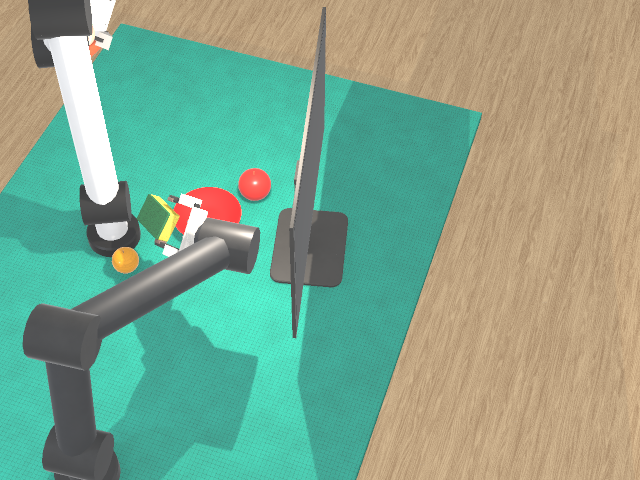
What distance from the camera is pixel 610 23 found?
3.91 m

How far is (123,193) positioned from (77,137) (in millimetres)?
196

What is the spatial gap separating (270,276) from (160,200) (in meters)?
0.31

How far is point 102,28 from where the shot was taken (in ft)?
7.48

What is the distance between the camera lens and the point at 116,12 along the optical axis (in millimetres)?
3934

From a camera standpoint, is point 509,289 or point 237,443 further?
point 509,289

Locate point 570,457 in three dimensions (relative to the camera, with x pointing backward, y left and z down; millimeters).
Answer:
(-2796, -712, 619)

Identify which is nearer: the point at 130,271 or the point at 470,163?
the point at 130,271

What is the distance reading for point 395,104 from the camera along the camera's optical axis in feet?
8.67

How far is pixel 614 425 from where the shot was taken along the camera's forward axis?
9.372 feet

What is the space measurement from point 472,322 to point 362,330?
0.94 meters

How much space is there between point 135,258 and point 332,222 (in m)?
0.48

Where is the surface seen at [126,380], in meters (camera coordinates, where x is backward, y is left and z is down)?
(-2.133, 0.420, 0.305)

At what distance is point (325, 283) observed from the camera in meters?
2.28

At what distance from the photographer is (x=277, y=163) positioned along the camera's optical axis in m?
2.51

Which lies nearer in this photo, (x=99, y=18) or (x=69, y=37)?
(x=69, y=37)

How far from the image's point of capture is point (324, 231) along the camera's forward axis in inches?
93.27
